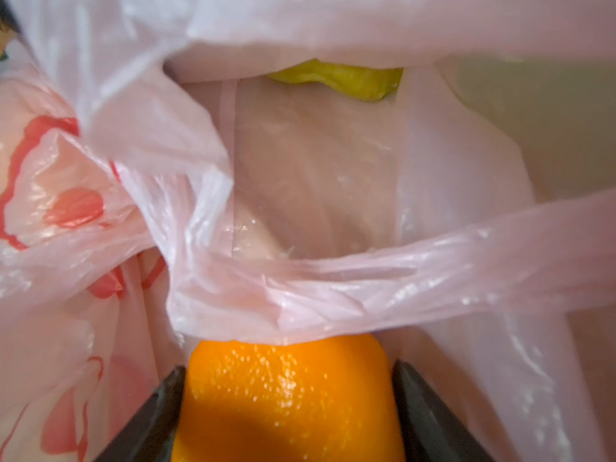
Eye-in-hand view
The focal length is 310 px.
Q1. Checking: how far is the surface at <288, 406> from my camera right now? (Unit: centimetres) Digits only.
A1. 7.7

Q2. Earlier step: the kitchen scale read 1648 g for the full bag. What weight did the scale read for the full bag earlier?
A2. 1648 g

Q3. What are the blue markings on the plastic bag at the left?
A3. The markings are red, not blue.

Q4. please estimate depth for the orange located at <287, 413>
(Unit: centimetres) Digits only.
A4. 7.6

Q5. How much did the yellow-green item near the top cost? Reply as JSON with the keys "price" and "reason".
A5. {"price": null, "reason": "The photo doesn't show what it cost."}

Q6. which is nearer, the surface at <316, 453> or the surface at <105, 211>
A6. surface at <316, 453>

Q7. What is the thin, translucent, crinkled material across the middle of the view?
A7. A plastic bag.

